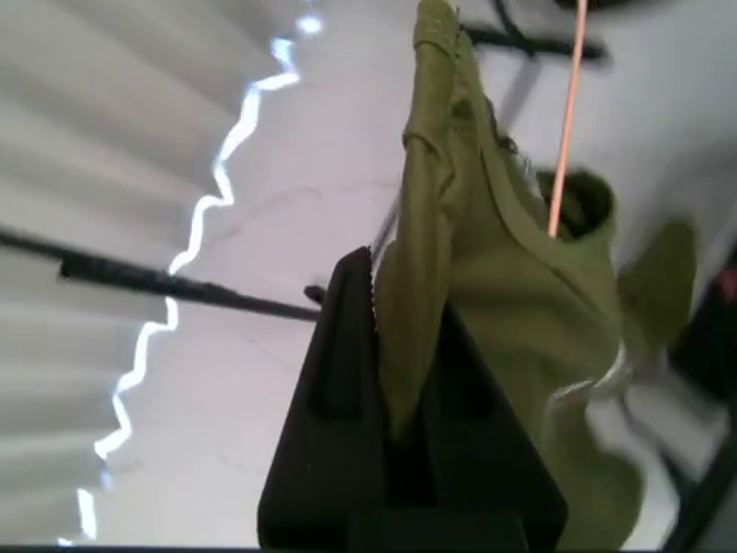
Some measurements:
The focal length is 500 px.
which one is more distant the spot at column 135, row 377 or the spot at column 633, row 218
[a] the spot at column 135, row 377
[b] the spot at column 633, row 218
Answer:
[a] the spot at column 135, row 377
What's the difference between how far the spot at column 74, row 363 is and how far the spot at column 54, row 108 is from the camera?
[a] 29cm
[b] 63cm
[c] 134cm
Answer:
[a] 29cm
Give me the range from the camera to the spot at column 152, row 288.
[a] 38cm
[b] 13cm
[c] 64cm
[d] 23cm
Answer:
[c] 64cm
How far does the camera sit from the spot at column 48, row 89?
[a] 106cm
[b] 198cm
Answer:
[a] 106cm
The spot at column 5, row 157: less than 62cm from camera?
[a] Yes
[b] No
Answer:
[b] No
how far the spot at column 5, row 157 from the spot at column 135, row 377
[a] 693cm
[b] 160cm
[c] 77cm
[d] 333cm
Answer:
[c] 77cm
